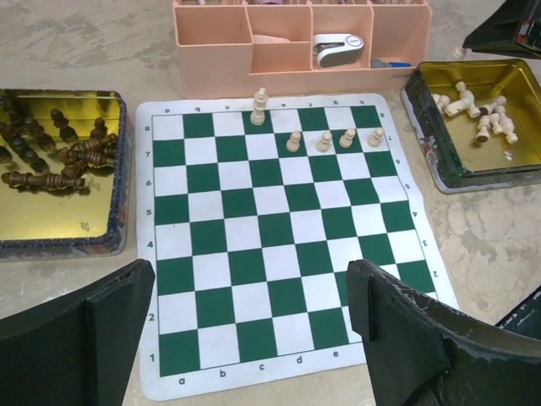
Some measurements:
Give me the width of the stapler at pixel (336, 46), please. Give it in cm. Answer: about 4.1 centimeters
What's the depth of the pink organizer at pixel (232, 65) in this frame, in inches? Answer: about 16.7 inches
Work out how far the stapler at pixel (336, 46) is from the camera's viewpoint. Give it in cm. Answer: about 47.3 centimeters
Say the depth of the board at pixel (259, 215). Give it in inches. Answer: about 16.1 inches
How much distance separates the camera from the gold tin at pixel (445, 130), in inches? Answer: about 16.8 inches
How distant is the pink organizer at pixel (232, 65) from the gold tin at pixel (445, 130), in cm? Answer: about 26.3 centimeters
